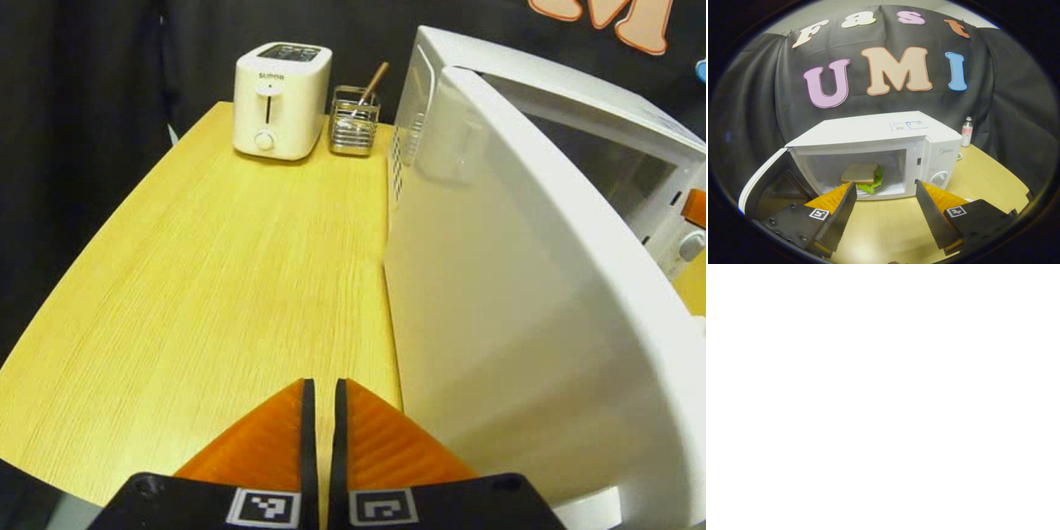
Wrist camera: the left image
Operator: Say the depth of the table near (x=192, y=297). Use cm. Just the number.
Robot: 34.8
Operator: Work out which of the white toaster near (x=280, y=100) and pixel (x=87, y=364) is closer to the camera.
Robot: pixel (x=87, y=364)
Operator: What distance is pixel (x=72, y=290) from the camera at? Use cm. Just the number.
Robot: 31.0
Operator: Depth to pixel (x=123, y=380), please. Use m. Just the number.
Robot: 0.265
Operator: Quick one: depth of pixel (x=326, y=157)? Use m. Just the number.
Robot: 0.602
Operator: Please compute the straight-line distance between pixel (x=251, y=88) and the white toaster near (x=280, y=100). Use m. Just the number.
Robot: 0.045
